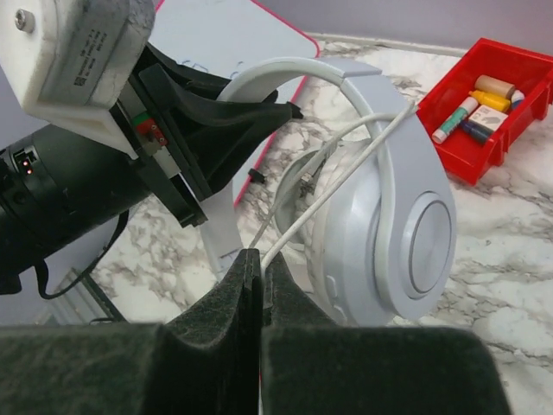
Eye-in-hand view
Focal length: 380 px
(1) Figure out whether the surface at (x=259, y=86) or the surface at (x=327, y=61) is nearer the camera.
a) the surface at (x=327, y=61)
b) the surface at (x=259, y=86)
Solution: a
(2) What's the distance to the surface at (x=37, y=229) from the camera position?
a) 4 in
b) 2 in
c) 7 in
d) 1 in
Solution: c
(3) is the surface at (x=79, y=105) further away than 10 in from cam
a) No
b) Yes
Solution: a
(4) The surface at (x=61, y=133) nearer to the lens than the surface at (x=234, y=304)?
a) Yes
b) No
Solution: b
